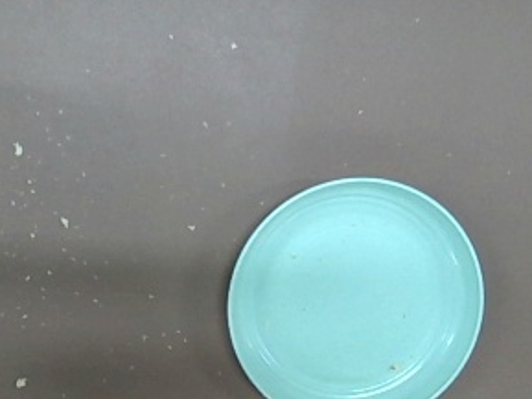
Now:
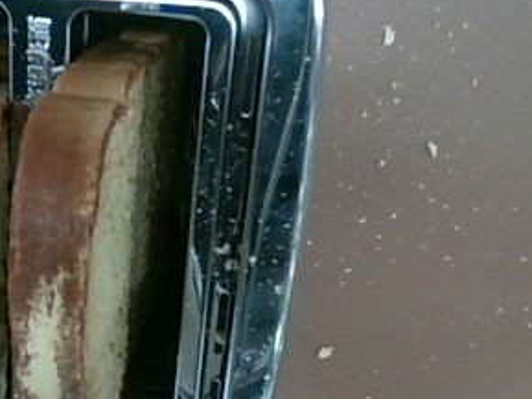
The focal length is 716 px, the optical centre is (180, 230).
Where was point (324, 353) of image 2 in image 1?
[21, 383]
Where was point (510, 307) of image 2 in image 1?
[151, 334]
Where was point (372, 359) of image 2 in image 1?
[59, 385]
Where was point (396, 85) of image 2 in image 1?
[31, 181]
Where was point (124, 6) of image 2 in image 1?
out of view
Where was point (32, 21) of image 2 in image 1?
out of view
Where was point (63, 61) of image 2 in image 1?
out of view
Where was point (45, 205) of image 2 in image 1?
out of view
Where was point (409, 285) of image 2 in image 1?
[73, 324]
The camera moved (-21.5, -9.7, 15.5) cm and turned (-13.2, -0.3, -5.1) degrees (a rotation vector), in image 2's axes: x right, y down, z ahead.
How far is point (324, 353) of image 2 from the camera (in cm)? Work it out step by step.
In image 1: (21, 383)
Lens distortion: small
Corrected for the turn = (21, 383) rotated by (13.2, 0.3, 5.1) degrees = (23, 202)
Disparity in x = 23 - 324 = -301 px
Pixels from centre = 23 - 180 = -157 px
Depth = (focal length × move right - pixels from centre × move ahead) / disparity = (716 × (-21.5) - (-157) × 15.5) / (-301) = (-15394 - (-2433.5)) / (-301) = -12960.5 / (-301) = 43.1 cm
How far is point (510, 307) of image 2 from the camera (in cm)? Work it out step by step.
In image 1: (151, 334)
Lens distortion: small
Corrected for the turn = (151, 334) rotated by (13.2, 0.3, 5.1) degrees = (153, 166)
Disparity in x = 153 - 510 = -357 px
Pixels from centre = 153 - 180 = -27 px
Depth = (focal length × move right - pixels from centre × move ahead) / disparity = (716 × (-21.5) - (-27) × 15.5) / (-357) = (-15394 - (-418.5)) / (-357) = -14975.5 / (-357) = 41.9 cm
